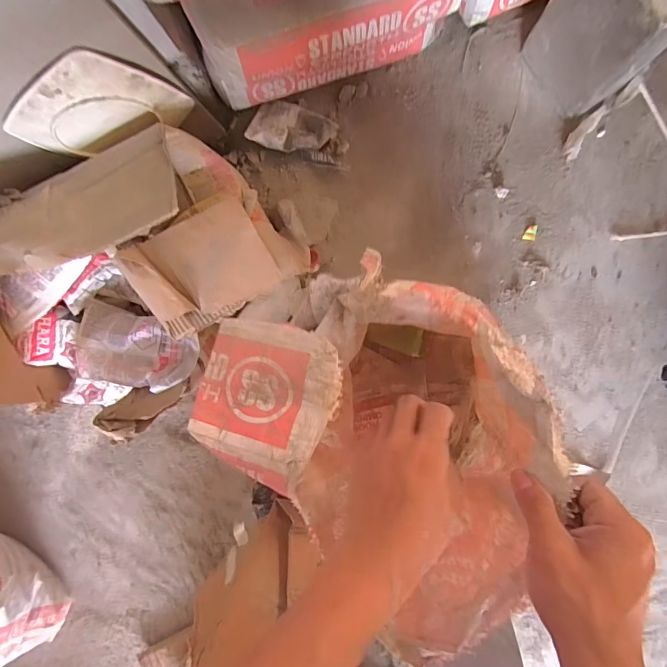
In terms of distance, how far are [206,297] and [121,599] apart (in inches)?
28.99

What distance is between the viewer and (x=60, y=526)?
89.4cm

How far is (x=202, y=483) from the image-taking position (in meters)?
0.855

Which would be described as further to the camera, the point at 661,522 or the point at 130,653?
the point at 130,653

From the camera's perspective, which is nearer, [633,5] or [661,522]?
[633,5]

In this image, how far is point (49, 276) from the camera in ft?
2.273

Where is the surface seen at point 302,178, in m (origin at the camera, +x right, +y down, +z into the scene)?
(-0.056, -0.279, 0.744)

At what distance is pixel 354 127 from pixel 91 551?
99.1 cm

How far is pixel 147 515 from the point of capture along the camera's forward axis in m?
0.848

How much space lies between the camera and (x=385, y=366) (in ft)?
2.114

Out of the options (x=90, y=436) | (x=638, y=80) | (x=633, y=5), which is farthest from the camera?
(x=90, y=436)

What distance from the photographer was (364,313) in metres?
0.343

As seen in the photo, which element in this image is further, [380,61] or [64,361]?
[64,361]

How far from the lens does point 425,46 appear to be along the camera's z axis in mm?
712

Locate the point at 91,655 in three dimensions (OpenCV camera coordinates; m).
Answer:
(-0.530, 0.703, 0.902)

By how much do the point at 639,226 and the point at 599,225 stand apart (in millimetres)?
63

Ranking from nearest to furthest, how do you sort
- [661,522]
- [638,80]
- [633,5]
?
1. [633,5]
2. [638,80]
3. [661,522]

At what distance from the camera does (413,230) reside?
29.29 inches

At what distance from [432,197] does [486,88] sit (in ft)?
0.668

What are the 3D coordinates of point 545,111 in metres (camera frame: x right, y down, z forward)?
(0.363, -0.380, 0.706)

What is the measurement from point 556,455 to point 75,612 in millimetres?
1098

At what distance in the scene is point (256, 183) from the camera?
2.480ft

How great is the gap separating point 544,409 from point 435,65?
2.182 feet
